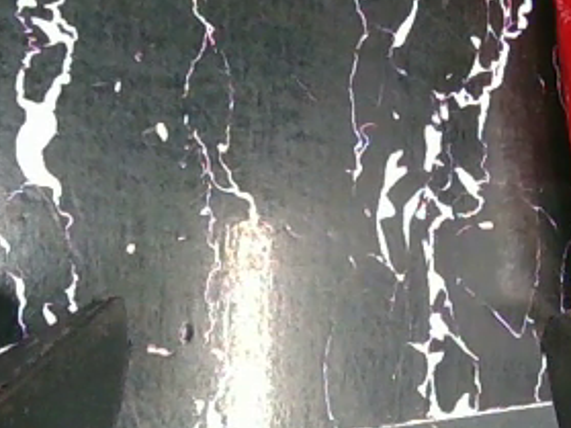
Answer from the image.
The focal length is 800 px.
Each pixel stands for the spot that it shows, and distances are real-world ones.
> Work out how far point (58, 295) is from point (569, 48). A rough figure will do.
around 8 inches
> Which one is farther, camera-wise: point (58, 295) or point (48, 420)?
point (58, 295)
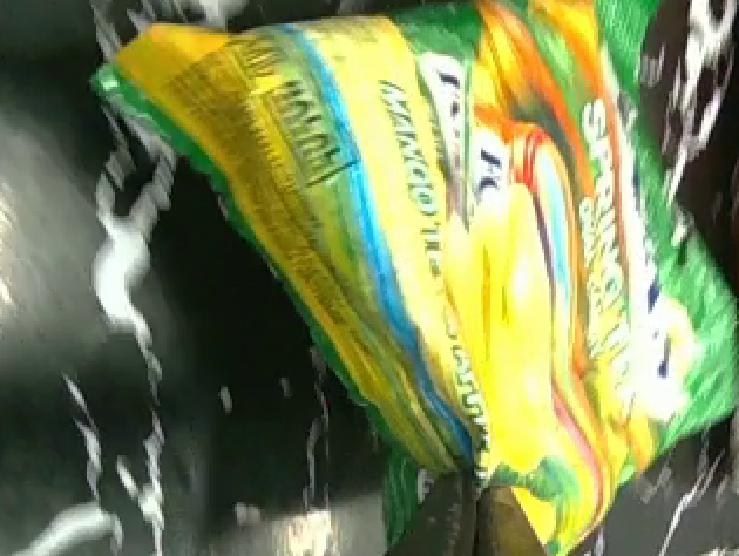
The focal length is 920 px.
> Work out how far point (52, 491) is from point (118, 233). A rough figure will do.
around 2 inches
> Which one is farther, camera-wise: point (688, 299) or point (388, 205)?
point (688, 299)
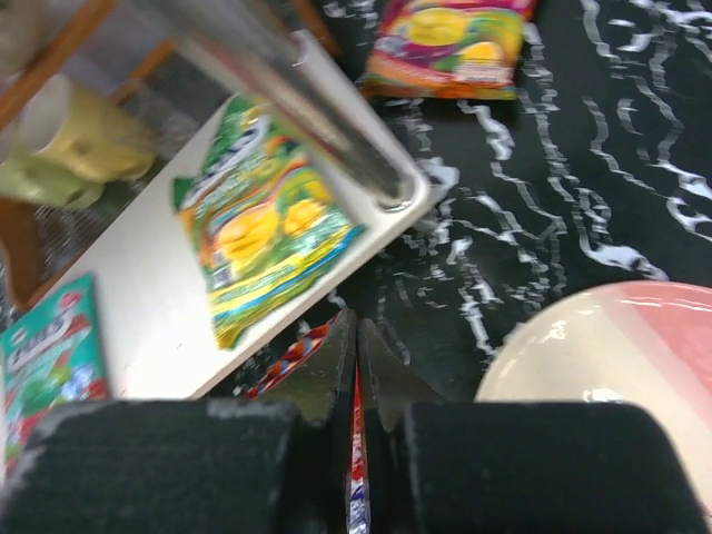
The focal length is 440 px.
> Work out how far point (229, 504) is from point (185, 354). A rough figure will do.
around 13 inches
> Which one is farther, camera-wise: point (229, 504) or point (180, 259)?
point (180, 259)
